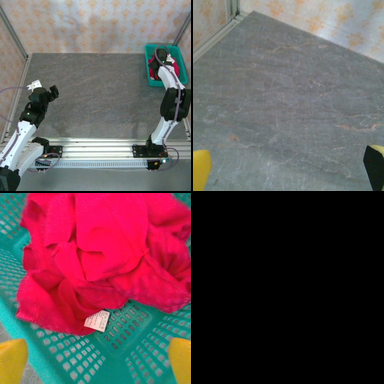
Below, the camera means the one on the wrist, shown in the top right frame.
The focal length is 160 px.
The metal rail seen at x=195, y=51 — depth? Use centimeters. approx. 39.1 cm
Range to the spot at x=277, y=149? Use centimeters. approx. 28.9 cm
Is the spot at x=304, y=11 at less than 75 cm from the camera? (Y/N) Y
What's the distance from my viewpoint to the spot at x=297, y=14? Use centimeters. approx. 51.0 cm
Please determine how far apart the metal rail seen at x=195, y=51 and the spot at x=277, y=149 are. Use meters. approx. 0.320 m
